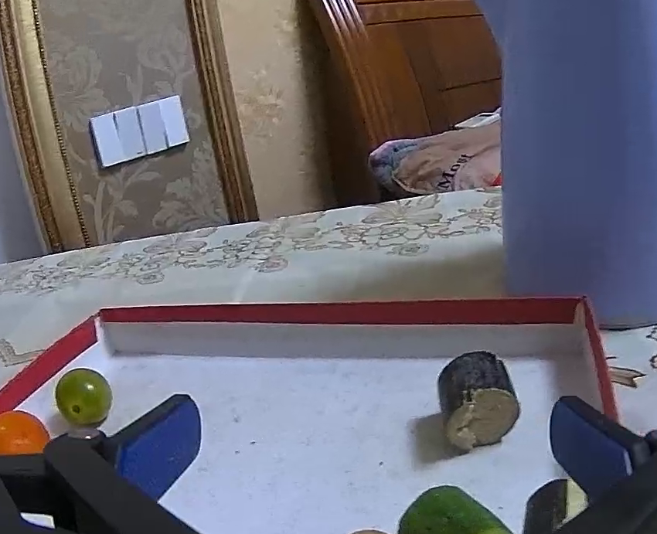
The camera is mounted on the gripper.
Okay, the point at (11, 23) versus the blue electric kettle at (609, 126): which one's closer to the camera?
The blue electric kettle at (609, 126).
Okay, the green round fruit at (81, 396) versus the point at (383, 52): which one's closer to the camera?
The green round fruit at (81, 396).
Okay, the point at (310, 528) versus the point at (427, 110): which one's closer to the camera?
The point at (310, 528).
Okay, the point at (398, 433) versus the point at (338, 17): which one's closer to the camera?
The point at (398, 433).
